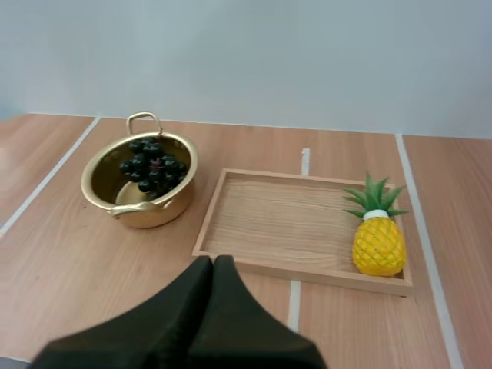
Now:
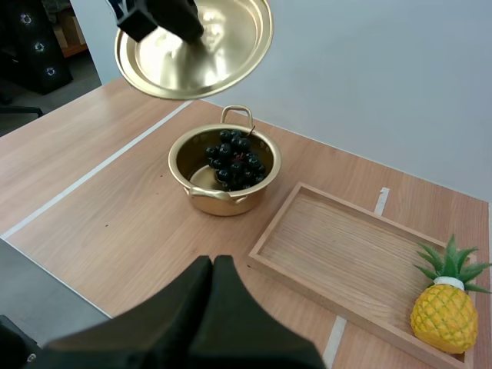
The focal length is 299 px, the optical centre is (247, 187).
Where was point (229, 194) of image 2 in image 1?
[152, 202]
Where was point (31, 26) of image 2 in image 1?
out of view
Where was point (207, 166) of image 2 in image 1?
[130, 182]
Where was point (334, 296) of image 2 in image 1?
[282, 264]
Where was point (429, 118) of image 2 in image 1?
[321, 74]
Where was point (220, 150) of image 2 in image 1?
[133, 162]
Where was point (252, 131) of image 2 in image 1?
[162, 134]
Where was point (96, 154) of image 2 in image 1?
[4, 207]
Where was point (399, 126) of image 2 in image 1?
[299, 88]
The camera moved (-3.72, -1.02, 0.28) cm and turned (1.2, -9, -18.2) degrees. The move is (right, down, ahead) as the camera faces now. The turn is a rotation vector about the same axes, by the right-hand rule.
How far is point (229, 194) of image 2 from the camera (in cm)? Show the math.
Same point in image 1: (152, 202)
Lens distortion: small
Without the rotation = (152, 202) rotated by (-1.2, 9, 18.2) degrees = (200, 185)
Shift in x = 200 - 229 = -29 px
Pixels from centre = 200 - 247 = -47 px
Depth = (focal length × move right - pixels from centre × move ahead) / shift = (299 × (-3.72) - (-47) × 0.28) / (-29) = (-1112.28 - (-13.16)) / (-29) = -1099.12 / (-29) = 37.9 cm
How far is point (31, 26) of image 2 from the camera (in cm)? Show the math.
Same point in image 1: out of view, so can't triangulate
Estimated depth ≈ 168.0 cm
